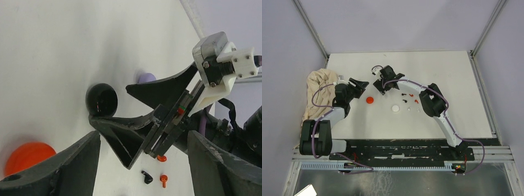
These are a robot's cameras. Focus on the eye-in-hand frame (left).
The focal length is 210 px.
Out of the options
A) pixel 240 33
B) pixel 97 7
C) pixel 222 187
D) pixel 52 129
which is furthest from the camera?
pixel 240 33

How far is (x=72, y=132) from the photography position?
0.26 meters

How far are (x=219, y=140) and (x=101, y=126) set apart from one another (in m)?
0.14

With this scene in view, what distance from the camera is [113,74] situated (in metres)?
0.33

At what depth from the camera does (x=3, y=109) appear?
0.643ft

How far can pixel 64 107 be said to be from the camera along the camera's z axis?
0.25m

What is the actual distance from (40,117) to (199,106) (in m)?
0.16

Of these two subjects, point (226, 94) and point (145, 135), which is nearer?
point (226, 94)

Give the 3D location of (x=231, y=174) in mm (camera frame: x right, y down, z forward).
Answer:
(37, 28, 75)

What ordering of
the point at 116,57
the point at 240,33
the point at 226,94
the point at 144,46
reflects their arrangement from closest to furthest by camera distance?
the point at 226,94 → the point at 116,57 → the point at 144,46 → the point at 240,33

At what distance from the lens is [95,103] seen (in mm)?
270

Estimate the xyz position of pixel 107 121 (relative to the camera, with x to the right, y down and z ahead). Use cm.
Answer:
(-2.7, 2.8, 25.1)

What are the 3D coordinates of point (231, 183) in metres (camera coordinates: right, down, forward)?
(0.037, 0.031, 0.074)

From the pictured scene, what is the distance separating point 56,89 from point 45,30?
63 millimetres

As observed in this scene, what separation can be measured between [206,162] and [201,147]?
1.0 centimetres

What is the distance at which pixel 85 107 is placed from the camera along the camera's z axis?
0.909ft

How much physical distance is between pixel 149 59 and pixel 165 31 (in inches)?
4.28

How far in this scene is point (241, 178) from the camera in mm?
69

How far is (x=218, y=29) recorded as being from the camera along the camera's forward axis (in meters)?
0.66

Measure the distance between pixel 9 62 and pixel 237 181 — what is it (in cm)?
20.8

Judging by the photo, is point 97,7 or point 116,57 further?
point 116,57

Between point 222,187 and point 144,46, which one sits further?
point 144,46

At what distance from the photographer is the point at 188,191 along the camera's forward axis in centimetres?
57.8
